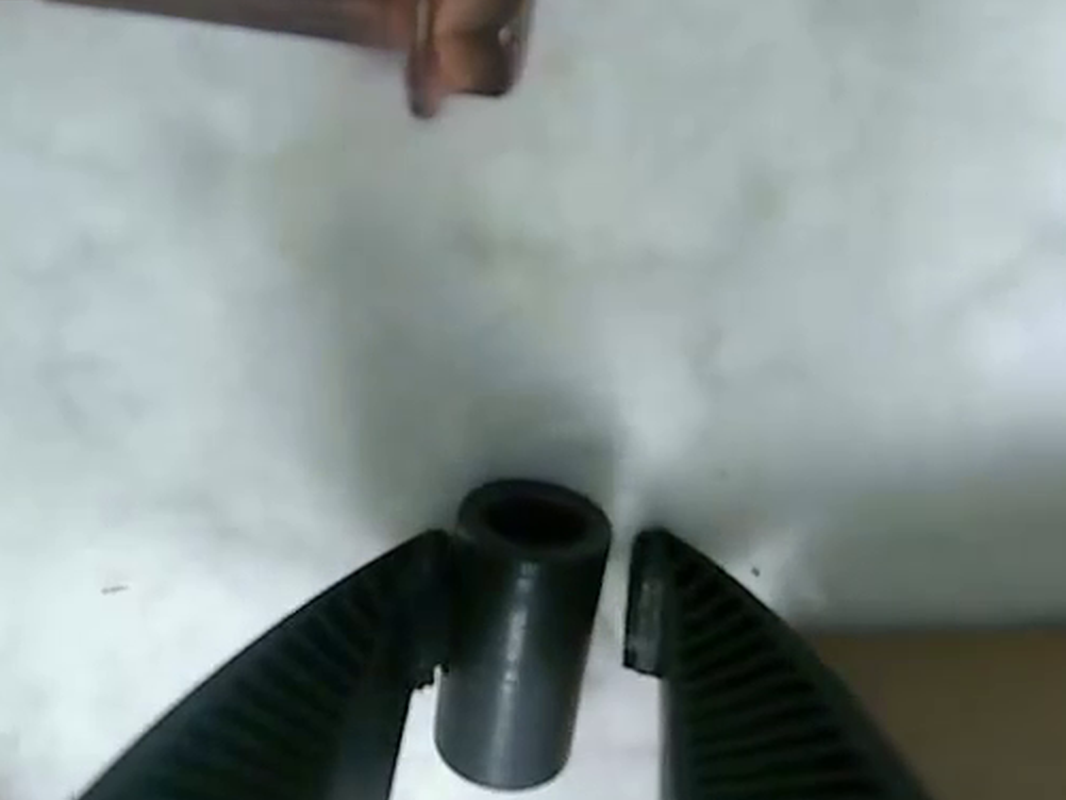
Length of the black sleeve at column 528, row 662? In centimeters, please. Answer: 4.1 centimeters
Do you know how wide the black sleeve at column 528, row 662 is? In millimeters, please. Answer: 17 millimeters
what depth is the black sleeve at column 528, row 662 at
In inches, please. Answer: 4.5 inches
